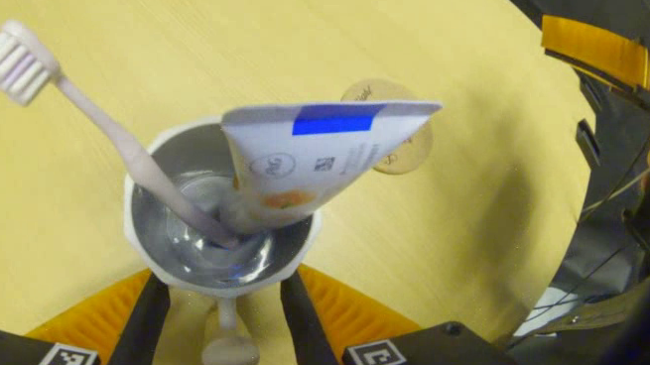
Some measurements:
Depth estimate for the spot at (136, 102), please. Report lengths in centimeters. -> 22.1 centimeters
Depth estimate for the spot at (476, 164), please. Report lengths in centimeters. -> 34.6 centimeters
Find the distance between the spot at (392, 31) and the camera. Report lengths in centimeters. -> 34.5 centimeters
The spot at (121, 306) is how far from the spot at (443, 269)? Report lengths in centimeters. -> 29.1 centimeters
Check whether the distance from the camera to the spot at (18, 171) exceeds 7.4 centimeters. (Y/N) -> Y
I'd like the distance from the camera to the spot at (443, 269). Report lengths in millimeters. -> 302 millimeters
